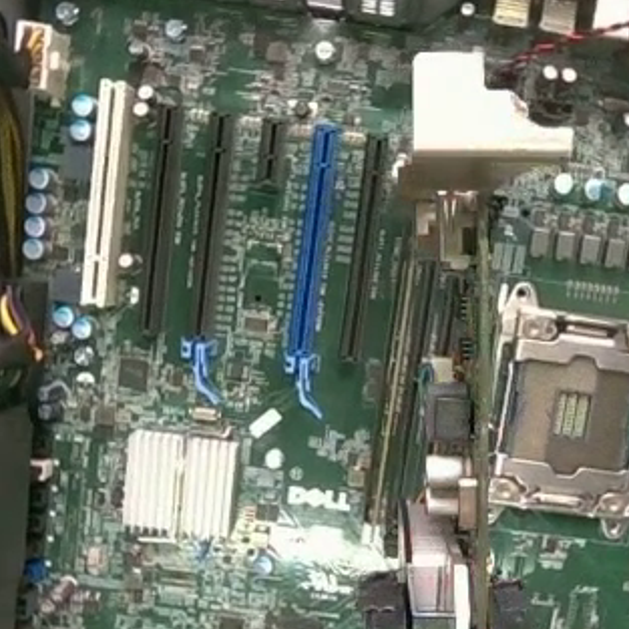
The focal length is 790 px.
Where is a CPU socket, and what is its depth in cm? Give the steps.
Position in the image: (579, 406)
Opposite edges: (563, 512), (585, 316)
Apparent span = √((585 − 563)² + (512 − 316)²) = 197 px
True span ≈ 8.3 cm
Distance = focal length × true span ÷ apparent span = 790 × 8.3 ÷ 197 = 33.3 cm
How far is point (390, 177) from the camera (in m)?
0.317
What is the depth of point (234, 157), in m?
0.313
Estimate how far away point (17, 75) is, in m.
0.257
